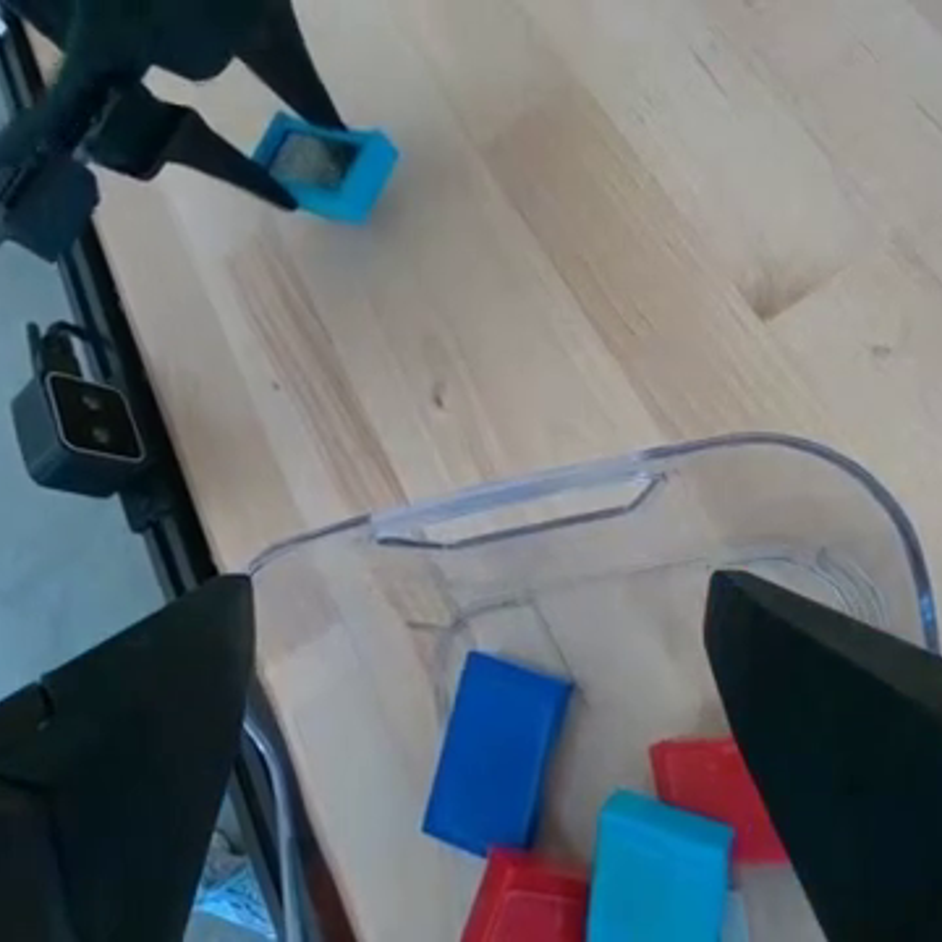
[request] how much further forward from the jaw tips to the red block located at (532, 893)
1. 54 millimeters
2. 94 millimeters
3. 163 millimeters
4. 283 millimeters
[reply] 2. 94 millimeters
[request] gripper has to go left to reach the red block located at (532, 893)?
1. No
2. Yes
[reply] 1. No
[request] Quick one: in the hand's frame, is the blue block located at (508, 702) up or down from the tool line, and how far?
1. 116 millimeters down
2. 116 millimeters up
[reply] 1. 116 millimeters down
[request] Tell me how much farther the gripper must advance to line up with the blue block located at (508, 702).
1. 99 millimeters
2. 139 millimeters
3. 51 millimeters
4. 71 millimeters
[reply] 2. 139 millimeters
[request] Quick one: in the hand's frame, is the red block located at (532, 893) up or down from the tool line, and how far?
1. 150 millimeters down
2. 150 millimeters up
[reply] 1. 150 millimeters down
[request] left or right to line up w/ the blue block located at (508, 702)?
1. left
2. right
[reply] 2. right
